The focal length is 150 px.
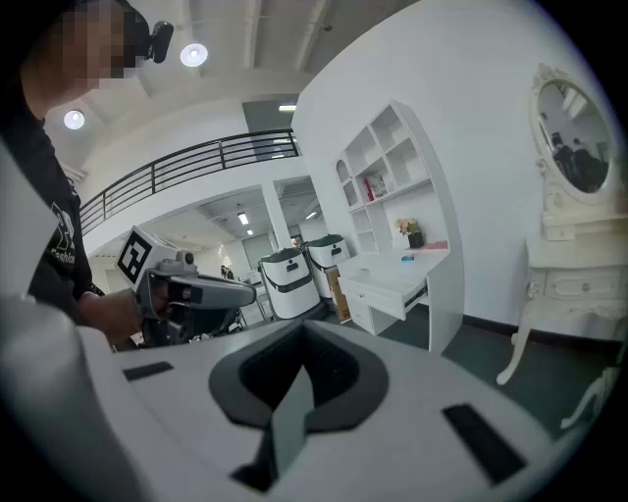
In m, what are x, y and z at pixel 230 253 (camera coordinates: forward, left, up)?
(5.311, 2.994, -0.089)

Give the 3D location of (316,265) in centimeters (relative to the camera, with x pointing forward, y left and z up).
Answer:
(210.1, -11.4, -20.1)

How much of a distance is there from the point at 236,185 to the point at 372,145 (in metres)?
2.213

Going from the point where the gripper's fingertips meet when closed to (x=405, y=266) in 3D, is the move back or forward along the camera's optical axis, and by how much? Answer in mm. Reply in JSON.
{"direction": "forward", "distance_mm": 759}

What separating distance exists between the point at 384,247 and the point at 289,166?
7.697ft

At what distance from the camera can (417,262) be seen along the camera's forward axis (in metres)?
0.843

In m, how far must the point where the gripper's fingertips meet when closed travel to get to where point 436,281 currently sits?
0.951

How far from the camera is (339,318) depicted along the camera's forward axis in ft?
5.971

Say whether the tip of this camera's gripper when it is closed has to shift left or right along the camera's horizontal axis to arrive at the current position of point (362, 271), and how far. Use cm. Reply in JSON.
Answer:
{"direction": "right", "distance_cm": 45.7}

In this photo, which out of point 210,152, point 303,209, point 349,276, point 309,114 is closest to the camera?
point 349,276

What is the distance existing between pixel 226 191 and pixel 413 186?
267.7 centimetres

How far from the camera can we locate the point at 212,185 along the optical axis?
222.4 cm

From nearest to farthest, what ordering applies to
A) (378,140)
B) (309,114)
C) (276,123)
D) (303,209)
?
(378,140), (309,114), (276,123), (303,209)

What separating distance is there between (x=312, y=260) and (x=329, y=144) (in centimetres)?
174.4

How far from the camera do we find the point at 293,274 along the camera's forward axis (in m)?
1.826

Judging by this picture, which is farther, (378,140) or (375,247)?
(375,247)

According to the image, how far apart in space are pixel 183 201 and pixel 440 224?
11.347 feet

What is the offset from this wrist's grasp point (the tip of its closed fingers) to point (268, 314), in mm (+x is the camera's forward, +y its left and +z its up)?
(2618, 774, -1182)

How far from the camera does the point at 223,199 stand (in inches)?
116.68

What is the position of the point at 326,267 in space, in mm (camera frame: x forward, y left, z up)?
(1992, -241, -218)

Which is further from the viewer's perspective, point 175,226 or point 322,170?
point 175,226

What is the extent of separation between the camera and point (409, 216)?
1.222 m

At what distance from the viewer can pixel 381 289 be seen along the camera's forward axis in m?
0.742

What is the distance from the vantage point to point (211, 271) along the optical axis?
16.520 ft

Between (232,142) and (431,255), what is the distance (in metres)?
3.731

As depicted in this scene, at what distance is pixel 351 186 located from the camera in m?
1.507

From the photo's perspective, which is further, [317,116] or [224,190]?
[224,190]
